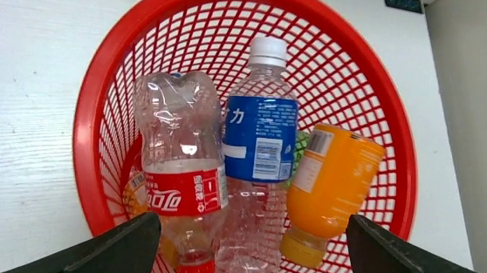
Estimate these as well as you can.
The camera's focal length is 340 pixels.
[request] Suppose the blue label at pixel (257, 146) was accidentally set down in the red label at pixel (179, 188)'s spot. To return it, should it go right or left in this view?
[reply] Right.
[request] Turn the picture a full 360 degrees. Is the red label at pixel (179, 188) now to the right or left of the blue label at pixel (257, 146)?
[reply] Left.
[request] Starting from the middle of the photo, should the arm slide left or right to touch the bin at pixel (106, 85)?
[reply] Left.
